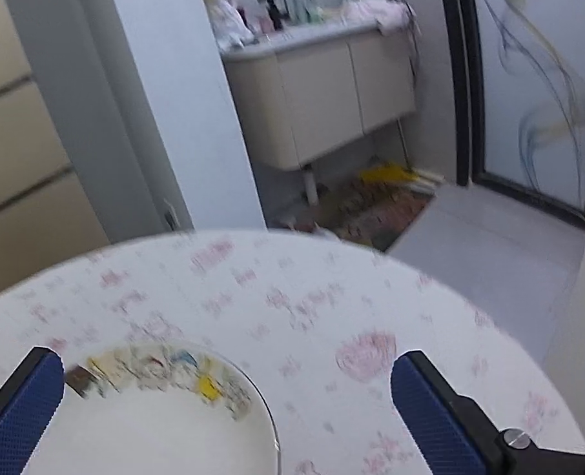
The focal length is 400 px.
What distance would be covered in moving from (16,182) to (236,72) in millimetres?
727

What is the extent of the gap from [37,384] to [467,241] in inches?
62.56

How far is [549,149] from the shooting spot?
1.358 meters

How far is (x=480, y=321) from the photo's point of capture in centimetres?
27.5

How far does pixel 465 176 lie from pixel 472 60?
21.89 inches

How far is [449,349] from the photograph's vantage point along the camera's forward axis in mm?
261

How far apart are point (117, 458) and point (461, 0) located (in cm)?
175.0

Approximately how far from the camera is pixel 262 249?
15.84 inches

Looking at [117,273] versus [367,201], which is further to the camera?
[367,201]

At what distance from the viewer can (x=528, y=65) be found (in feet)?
4.095

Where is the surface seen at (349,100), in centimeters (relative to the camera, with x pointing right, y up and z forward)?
(21.6, 48.5, 135.1)

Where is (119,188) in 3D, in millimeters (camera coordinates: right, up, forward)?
(-681, 197, 1459)

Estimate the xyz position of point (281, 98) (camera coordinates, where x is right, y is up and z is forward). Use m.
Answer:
(-0.024, 0.433, 1.185)

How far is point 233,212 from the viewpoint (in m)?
1.257

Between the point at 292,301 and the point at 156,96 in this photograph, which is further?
the point at 156,96

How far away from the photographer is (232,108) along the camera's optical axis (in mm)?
1115

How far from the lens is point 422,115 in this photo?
1.769 m

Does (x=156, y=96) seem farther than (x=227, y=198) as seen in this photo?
No

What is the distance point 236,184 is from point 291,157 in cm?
21.8

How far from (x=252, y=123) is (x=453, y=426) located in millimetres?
1262

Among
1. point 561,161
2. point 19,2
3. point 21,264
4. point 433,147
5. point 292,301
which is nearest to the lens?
point 292,301

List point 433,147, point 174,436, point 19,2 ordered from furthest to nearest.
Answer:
point 433,147 > point 19,2 > point 174,436

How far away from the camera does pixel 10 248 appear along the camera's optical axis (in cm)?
79.1
